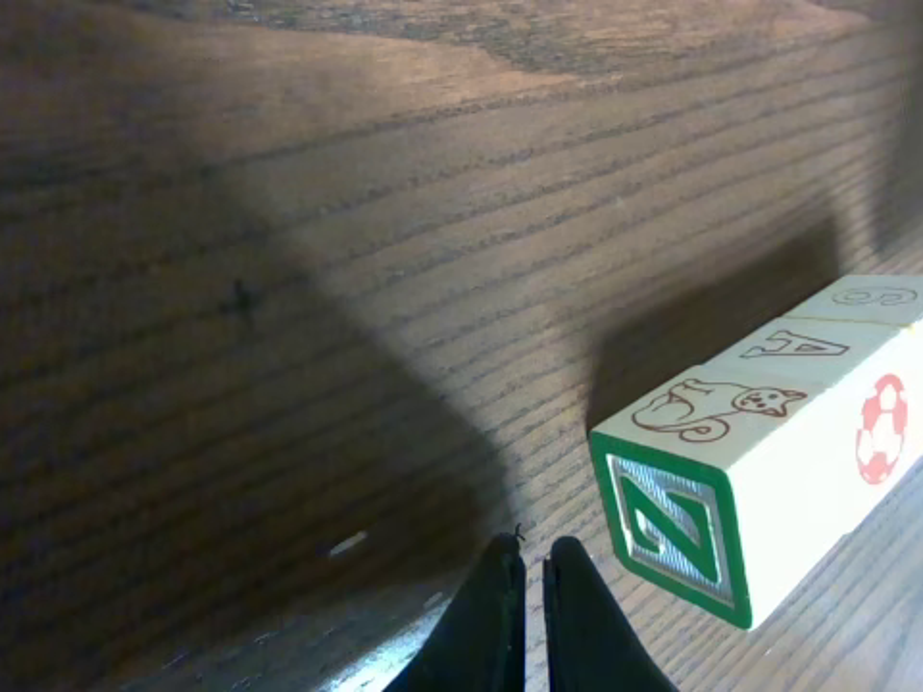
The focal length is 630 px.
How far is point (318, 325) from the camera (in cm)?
8.1
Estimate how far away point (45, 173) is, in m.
0.06
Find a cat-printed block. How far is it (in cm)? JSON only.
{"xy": [750, 460], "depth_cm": 9.0}
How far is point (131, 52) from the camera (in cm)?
6.6
